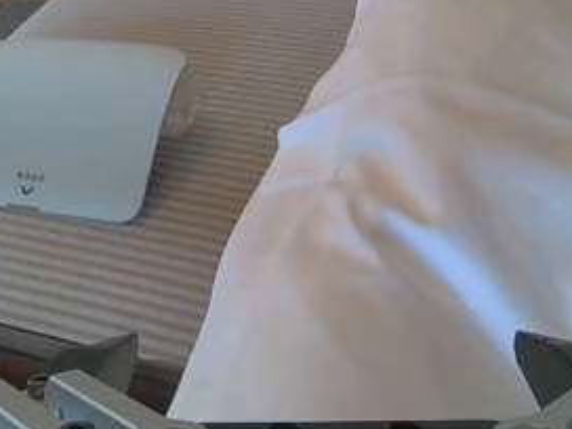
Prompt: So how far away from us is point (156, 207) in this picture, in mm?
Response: 624 millimeters

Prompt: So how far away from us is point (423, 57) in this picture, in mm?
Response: 377 millimeters

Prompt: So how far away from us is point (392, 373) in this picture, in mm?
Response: 271 millimeters

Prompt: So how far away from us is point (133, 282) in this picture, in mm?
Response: 570 millimeters

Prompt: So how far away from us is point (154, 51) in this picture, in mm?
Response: 657 millimeters

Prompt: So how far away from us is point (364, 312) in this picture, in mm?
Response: 286 millimeters

